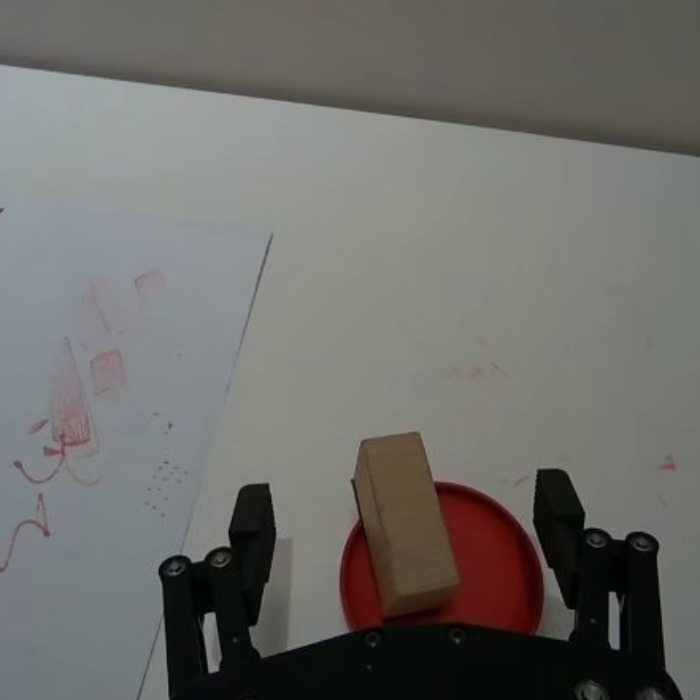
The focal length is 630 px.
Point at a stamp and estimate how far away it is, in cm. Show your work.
Position in the image: (403, 523)
Edges: (382, 436), (425, 611)
Apparent size = sqrt((425 - 382)^2 + (611 - 436)^2) = 180 px
Real size: about 5.5 cm
Distance from the camera = focal length * real size / apparent size = 630 * 5.5 / 180 = 19.2 cm
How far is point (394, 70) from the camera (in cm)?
35.0
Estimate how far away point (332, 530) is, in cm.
22.2
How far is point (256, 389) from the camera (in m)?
0.251
